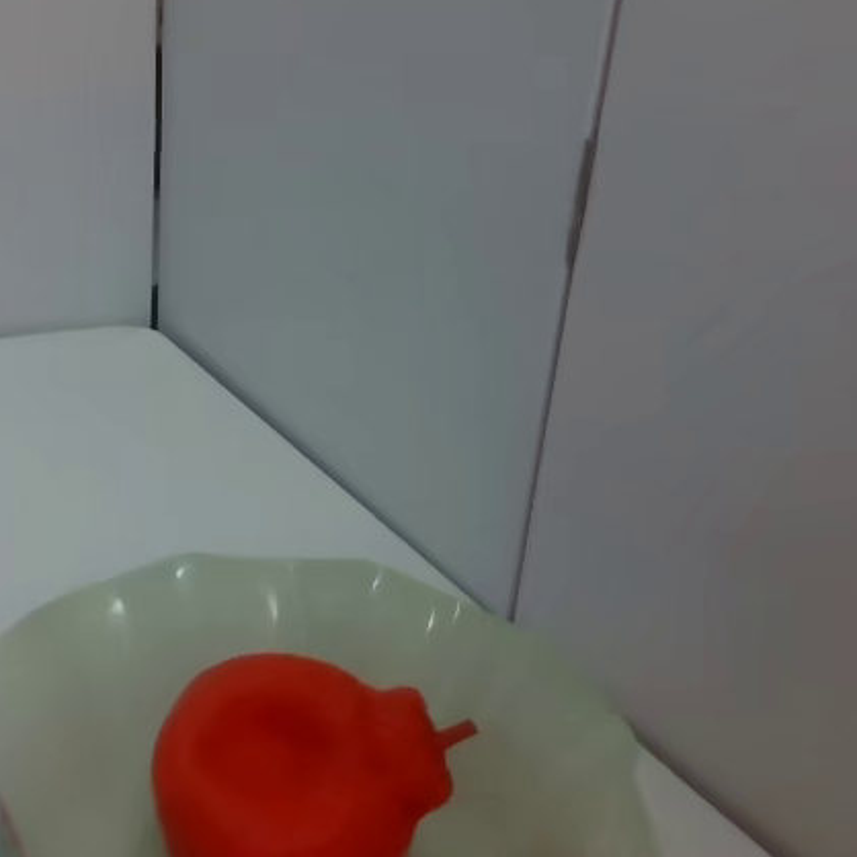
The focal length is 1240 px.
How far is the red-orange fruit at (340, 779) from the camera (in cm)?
37.2
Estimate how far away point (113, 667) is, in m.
0.44
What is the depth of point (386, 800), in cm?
36.5
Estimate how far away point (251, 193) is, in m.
0.70
